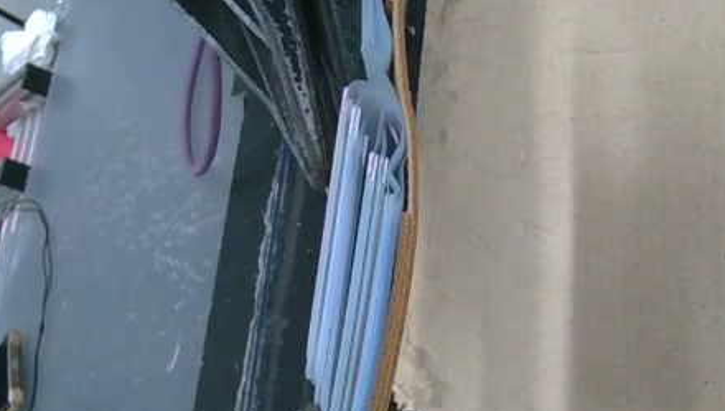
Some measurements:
What's the depth of pixel x=271, y=344 in this frame? A rough figure will do.

37cm

Given 50cm, is pixel x=290, y=368 nearer the camera than that? Reply YES or NO.

YES

closer one? pixel x=613, y=410 / pixel x=478, y=410

Pixel x=613, y=410

